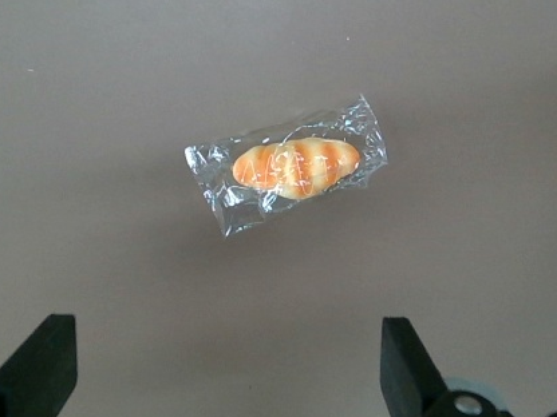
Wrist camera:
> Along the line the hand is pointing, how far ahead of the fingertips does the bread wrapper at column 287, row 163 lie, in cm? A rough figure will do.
It's 37 cm.
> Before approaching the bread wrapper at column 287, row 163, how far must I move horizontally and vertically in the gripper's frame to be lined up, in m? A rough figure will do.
You'd move 0.04 m right and 0.04 m down.
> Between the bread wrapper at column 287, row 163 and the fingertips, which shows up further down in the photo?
The fingertips are further down in the photo.
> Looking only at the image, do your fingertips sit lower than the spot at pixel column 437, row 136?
Yes.
